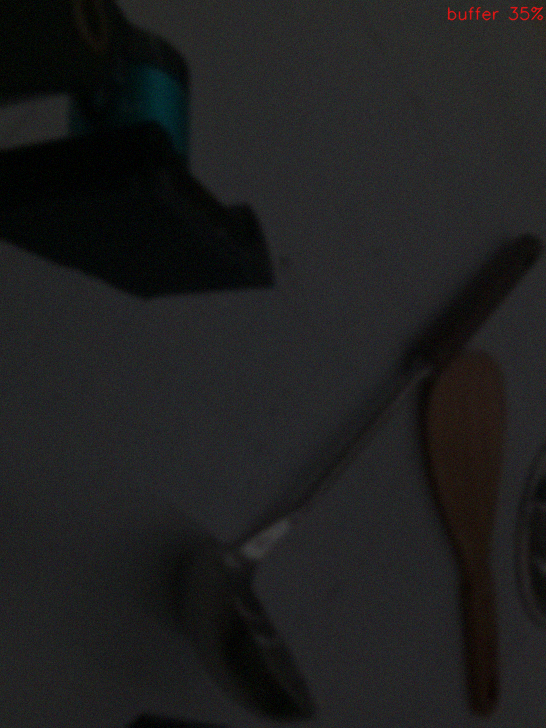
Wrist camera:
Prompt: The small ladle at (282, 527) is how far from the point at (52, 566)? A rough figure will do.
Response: Approximately 10 cm.

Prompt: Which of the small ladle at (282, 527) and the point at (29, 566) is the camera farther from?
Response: The small ladle at (282, 527) sits farther back.

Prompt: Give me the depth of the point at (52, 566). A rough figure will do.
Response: It's roughly 18 cm from the lens.

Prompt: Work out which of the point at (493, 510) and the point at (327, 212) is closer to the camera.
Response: The point at (327, 212) is the nearer one.

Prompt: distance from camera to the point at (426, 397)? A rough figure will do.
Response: That's 31 cm.

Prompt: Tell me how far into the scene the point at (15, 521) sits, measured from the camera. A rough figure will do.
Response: 18 cm, roughly.

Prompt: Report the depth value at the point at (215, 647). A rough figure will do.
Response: The camera is 19 cm from the point at (215, 647).

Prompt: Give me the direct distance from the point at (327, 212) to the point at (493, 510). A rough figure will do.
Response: About 20 cm apart.

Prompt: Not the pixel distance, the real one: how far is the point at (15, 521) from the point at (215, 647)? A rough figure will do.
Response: The distance is about 7 cm.

